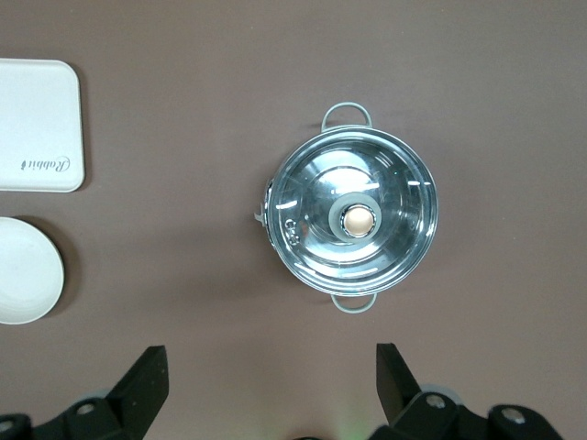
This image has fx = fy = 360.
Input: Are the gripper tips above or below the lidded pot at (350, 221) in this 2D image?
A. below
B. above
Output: A
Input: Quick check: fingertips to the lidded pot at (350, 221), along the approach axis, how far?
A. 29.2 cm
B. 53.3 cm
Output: A
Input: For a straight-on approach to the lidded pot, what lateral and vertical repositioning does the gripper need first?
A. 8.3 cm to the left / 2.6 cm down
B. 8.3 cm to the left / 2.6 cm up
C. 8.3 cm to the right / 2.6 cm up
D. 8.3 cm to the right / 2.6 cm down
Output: C
